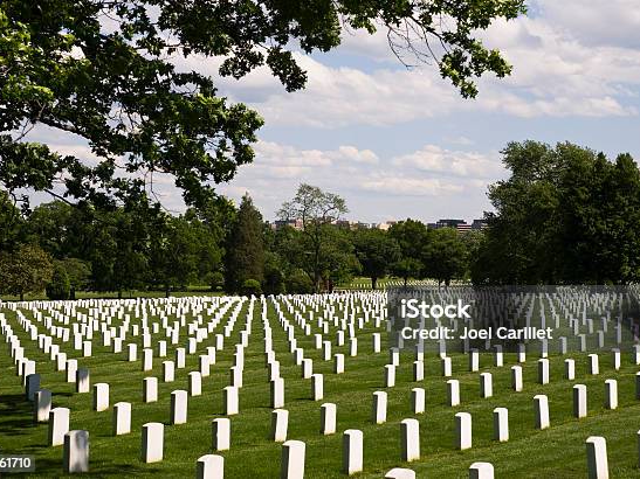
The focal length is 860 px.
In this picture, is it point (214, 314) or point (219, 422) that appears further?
point (214, 314)

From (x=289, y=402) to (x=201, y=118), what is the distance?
5877mm

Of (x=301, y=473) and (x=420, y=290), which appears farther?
(x=420, y=290)

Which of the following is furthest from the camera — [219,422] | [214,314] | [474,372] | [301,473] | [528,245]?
[528,245]

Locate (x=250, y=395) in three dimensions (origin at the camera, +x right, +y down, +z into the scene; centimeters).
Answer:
(-132, 299, 1646)

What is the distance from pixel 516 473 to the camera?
394 inches

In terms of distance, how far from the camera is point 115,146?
42.0ft

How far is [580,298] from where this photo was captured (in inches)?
1668

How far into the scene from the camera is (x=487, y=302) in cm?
4619

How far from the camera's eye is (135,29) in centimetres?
1250

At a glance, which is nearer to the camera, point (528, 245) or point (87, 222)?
point (87, 222)

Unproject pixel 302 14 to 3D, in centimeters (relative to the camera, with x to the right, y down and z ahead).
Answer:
(-23, -296, 1131)

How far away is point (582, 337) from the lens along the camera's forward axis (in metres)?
25.5

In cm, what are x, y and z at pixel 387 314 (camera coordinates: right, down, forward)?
(304, 338, 3846)

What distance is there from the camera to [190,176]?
1307 centimetres

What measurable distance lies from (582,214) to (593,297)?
602 cm

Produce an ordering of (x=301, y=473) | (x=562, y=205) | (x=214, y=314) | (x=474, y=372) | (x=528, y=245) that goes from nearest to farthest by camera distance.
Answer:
(x=301, y=473)
(x=474, y=372)
(x=214, y=314)
(x=562, y=205)
(x=528, y=245)

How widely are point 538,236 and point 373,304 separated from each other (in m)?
23.0

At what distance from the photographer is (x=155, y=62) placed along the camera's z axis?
12297 mm

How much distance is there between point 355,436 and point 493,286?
50.6 m

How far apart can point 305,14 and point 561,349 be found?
16746mm

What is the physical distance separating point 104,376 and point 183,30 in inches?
400

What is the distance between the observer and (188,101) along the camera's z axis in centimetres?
1202
